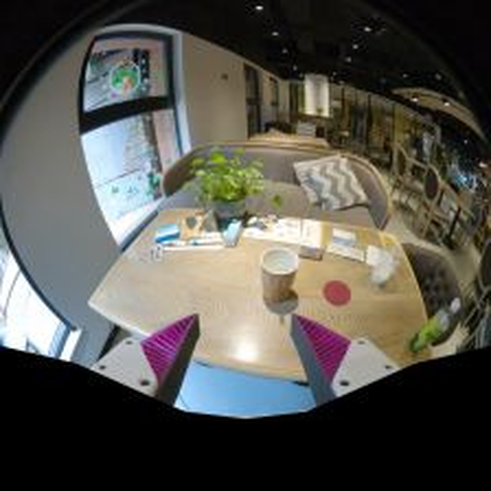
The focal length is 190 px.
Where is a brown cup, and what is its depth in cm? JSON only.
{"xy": [279, 266], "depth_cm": 49.9}
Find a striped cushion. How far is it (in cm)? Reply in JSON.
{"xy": [301, 167], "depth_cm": 141.9}
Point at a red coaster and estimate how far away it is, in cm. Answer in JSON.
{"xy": [334, 292], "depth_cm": 50.8}
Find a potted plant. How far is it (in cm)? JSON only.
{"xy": [226, 183], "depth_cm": 66.1}
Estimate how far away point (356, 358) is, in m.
0.07
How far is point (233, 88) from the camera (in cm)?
229.7
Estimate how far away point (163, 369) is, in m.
0.07
